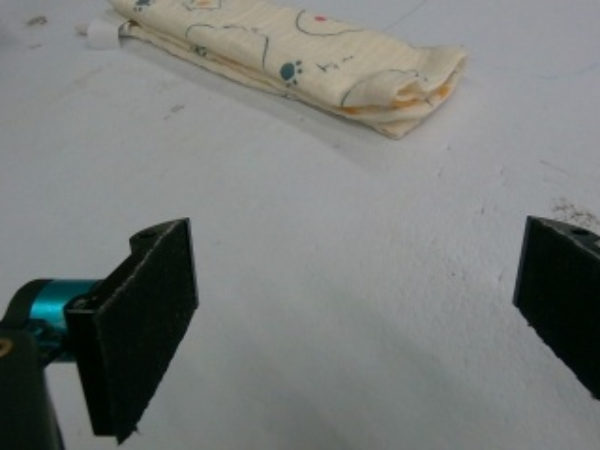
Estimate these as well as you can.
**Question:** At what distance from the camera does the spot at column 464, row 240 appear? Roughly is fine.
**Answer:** 0.16 m

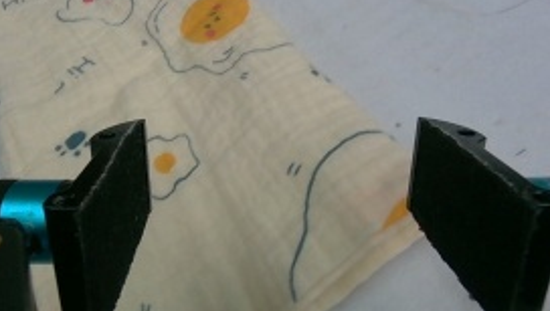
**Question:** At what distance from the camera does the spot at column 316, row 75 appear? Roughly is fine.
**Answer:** 0.18 m

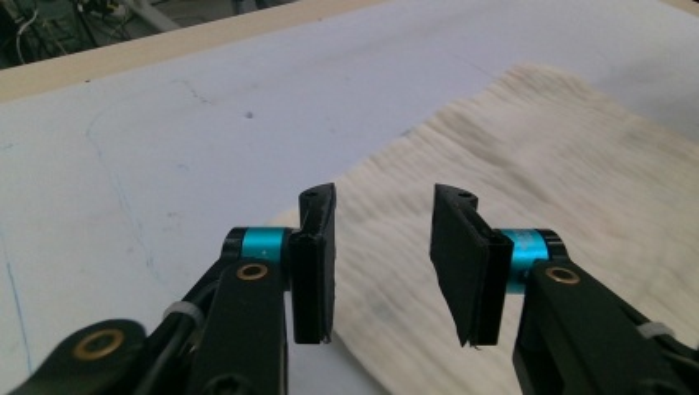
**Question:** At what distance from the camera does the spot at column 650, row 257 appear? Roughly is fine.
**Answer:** 0.20 m

